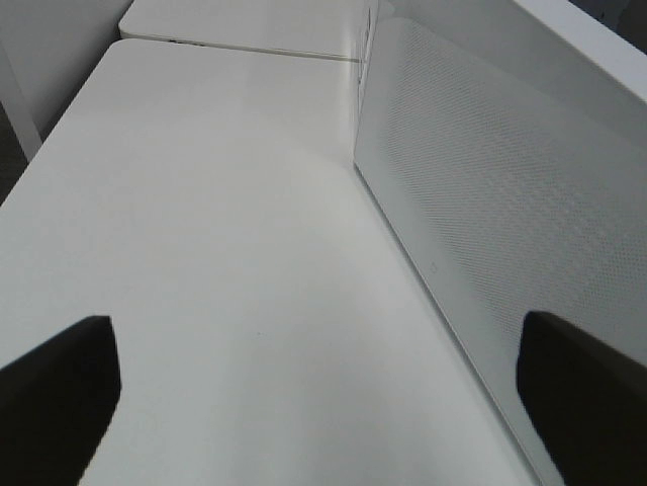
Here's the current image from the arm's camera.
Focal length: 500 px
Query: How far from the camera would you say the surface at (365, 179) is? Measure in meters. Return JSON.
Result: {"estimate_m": 0.508}
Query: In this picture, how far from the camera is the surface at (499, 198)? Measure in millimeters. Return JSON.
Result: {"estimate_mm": 313}
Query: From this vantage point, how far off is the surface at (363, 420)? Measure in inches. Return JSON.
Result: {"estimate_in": 13.7}
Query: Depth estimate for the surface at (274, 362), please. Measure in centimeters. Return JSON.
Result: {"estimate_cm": 37.2}
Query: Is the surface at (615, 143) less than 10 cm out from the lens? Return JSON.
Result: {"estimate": false}
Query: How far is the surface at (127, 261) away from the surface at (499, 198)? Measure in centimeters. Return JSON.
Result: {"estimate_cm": 30.3}
